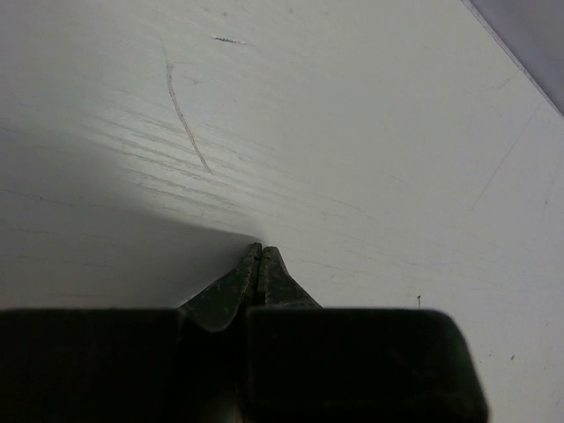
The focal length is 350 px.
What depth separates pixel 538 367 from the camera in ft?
1.278

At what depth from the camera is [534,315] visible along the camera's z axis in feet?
1.140

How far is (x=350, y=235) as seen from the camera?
0.591 feet

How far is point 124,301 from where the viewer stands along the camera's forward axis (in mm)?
127

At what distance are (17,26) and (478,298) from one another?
0.317 metres

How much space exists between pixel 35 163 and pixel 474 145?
0.767ft

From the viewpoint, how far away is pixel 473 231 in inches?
9.64

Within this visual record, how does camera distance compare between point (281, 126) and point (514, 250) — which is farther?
point (514, 250)

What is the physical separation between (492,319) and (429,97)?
0.709 ft

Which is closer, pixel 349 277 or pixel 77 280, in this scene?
pixel 77 280

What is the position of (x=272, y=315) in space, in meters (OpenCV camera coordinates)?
(0.000, 0.010, 0.034)

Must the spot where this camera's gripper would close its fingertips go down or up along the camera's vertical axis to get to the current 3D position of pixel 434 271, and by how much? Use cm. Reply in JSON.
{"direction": "down", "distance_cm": 2.1}

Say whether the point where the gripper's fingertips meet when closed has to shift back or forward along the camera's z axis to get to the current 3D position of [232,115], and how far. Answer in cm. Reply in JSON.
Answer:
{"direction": "back", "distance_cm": 1.8}

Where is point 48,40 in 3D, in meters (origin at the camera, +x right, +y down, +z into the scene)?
(-0.064, -0.049, 0.096)

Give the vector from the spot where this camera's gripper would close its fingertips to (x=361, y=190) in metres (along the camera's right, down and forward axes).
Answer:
(0.049, -0.029, 0.027)

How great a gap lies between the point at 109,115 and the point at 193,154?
0.030 metres

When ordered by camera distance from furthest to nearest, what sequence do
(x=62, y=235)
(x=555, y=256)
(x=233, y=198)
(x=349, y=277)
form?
1. (x=555, y=256)
2. (x=349, y=277)
3. (x=233, y=198)
4. (x=62, y=235)

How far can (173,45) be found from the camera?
11.4cm

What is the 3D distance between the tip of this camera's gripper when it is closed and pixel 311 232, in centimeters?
2.9

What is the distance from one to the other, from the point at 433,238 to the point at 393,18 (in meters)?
0.131

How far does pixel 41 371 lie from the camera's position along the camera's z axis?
0.101 ft

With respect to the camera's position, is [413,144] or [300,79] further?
[413,144]

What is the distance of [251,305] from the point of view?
0.086m

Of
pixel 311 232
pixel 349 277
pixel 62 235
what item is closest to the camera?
pixel 62 235

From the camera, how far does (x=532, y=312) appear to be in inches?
13.46

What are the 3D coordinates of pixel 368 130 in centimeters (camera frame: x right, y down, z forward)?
(4.6, -4.1, 17.0)

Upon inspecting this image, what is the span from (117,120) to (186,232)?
0.046 metres
